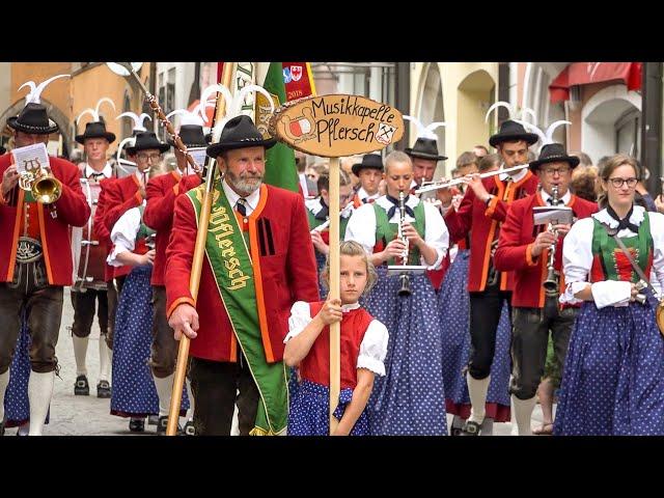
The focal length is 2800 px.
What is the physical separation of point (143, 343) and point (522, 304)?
2.81 m

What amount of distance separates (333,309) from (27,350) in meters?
5.72

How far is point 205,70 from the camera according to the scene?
2559 inches

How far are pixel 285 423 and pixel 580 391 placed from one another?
3.31 m

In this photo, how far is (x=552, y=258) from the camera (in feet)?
52.4

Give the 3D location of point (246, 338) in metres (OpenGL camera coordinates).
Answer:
(-0.35, -0.37, -11.59)

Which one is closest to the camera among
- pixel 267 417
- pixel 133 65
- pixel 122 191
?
pixel 267 417

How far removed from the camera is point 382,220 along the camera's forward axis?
16399mm

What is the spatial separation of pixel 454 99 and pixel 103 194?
26231mm

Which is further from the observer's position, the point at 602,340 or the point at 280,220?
the point at 602,340

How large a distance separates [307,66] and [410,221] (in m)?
1.34

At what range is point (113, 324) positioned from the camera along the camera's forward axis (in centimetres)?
1965

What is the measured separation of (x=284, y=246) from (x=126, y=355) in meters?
6.38

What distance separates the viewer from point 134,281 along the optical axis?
18.1 m

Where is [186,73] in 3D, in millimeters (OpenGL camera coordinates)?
(-3615, 4361, -69456)

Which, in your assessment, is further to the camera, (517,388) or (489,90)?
(489,90)

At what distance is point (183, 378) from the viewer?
10992 mm

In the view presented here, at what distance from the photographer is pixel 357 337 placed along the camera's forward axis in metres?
11.3

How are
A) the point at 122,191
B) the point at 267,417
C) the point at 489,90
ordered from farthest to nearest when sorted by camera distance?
the point at 489,90 → the point at 122,191 → the point at 267,417

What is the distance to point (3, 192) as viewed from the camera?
14.6 m

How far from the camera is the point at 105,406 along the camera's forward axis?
65.1 ft

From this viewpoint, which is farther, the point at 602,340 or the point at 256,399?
the point at 602,340

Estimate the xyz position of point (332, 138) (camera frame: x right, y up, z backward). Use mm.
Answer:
(2, 441, -11189)
